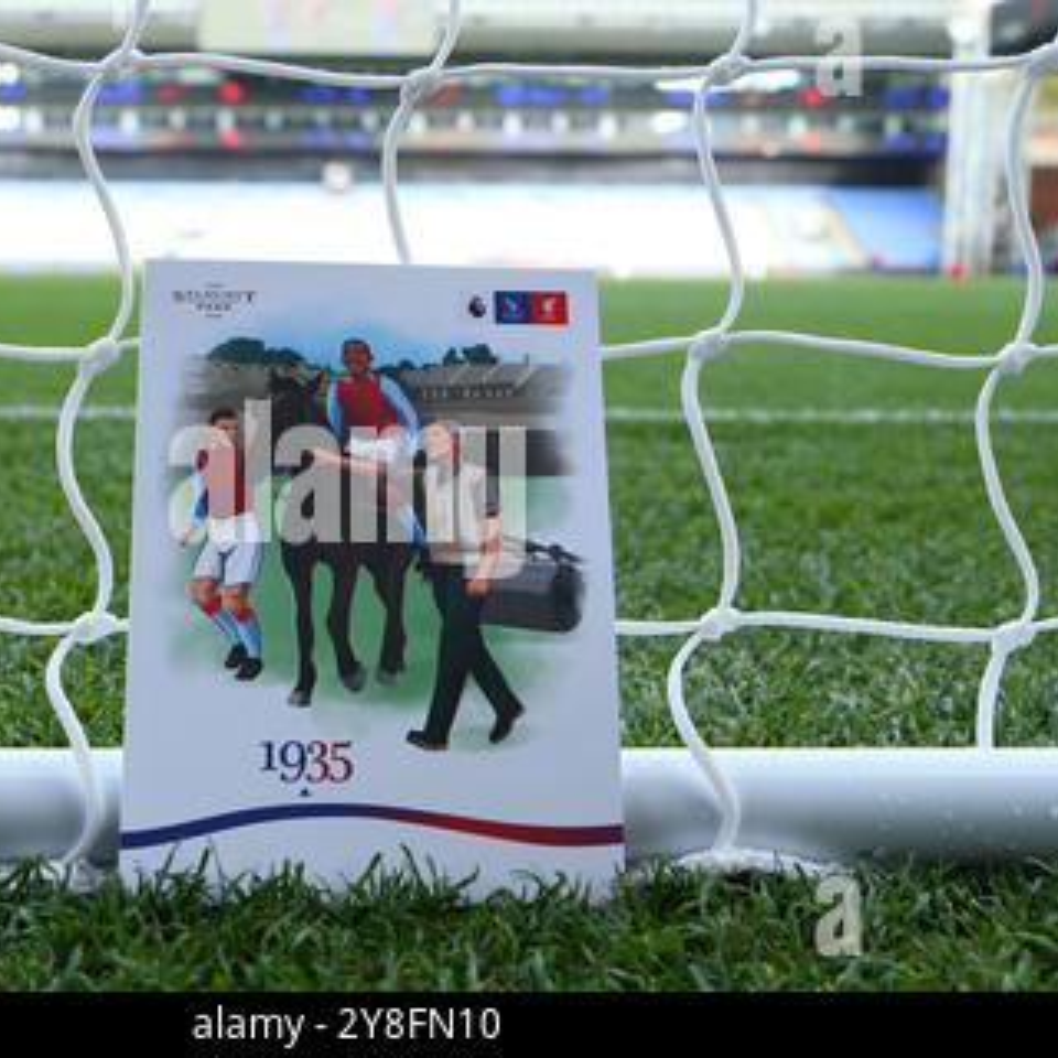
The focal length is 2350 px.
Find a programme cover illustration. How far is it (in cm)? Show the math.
Position in the image: (368, 573)
Endpoints: (355, 269), (388, 864)
Apparent size = √((388 − 355)² + (864 − 269)²) = 596 px
Actual size ≈ 20.5 cm
Distance = focal length × actual size / apparent size = 2350 × 20.5 / 596 = 80.8 cm
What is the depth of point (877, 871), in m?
0.812
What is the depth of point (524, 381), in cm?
82.3
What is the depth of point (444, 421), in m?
0.816
